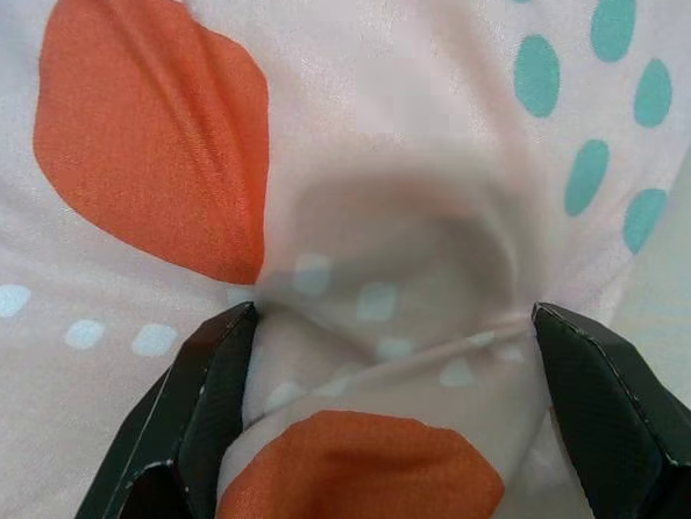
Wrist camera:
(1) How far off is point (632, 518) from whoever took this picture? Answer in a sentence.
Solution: The picture puts point (632, 518) at a depth of 70 mm.
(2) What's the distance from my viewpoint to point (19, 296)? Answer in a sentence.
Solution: The distance from the camera to point (19, 296) is 96 mm.
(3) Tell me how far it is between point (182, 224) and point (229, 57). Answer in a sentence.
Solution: Point (182, 224) and point (229, 57) are 33 mm apart.
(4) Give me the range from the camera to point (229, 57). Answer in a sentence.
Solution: In this image, the depth of point (229, 57) is roughly 89 mm.
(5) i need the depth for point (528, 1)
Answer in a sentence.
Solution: Point (528, 1) has a depth from the camera of 80 mm.
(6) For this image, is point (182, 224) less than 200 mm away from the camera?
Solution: Yes
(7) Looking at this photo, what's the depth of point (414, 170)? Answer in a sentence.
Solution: From where the picture was taken, point (414, 170) is about 84 mm away.
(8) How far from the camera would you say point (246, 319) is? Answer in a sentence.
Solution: The camera is separated from point (246, 319) by 98 mm.
